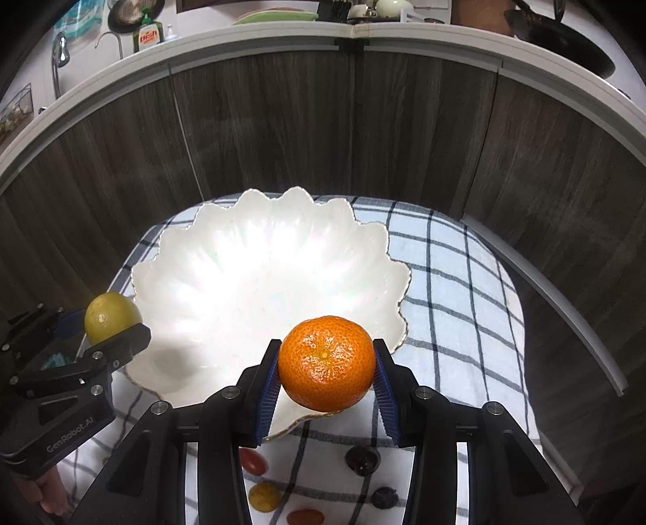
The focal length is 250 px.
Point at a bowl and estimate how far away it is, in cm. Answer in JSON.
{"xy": [227, 285], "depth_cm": 28.1}
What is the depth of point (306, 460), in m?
0.167
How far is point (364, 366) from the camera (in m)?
0.091
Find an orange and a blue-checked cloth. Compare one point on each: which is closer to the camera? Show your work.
Orange: pixel (326, 358), depth ~ 9.0 cm
Blue-checked cloth: pixel (463, 347), depth ~ 22.4 cm
Comparison: 9.0 < 22.4
Answer: orange
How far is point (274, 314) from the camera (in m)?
0.254
